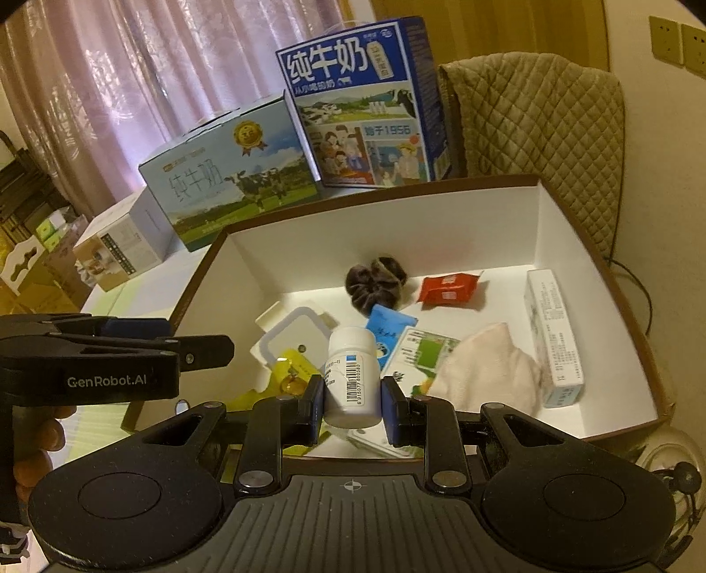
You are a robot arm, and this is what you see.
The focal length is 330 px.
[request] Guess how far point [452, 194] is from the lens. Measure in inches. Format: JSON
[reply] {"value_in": 11.5}
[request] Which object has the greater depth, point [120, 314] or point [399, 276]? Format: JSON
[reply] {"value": "point [120, 314]"}
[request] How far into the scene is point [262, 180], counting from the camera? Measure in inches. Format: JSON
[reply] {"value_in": 20.1}
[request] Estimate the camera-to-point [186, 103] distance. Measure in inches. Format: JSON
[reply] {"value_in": 44.7}
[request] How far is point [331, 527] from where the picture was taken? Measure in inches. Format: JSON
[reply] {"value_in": 1.8}
